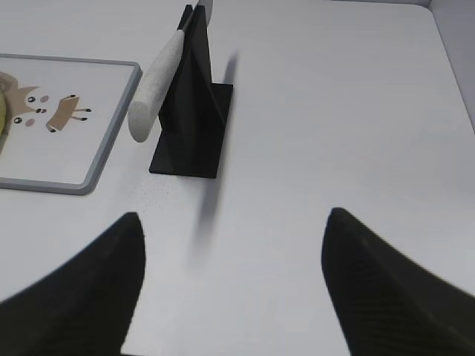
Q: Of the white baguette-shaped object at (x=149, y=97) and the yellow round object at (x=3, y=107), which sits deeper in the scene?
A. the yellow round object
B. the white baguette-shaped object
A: A
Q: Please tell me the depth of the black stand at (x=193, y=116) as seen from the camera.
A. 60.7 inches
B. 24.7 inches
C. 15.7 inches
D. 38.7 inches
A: C
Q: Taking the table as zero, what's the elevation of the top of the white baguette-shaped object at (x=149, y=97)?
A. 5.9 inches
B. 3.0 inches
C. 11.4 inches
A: A
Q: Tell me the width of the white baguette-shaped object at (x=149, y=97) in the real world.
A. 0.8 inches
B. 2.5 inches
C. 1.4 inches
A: A
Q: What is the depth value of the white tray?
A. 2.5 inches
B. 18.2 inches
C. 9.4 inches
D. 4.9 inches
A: B
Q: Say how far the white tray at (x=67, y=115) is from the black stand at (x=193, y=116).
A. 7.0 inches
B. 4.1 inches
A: A
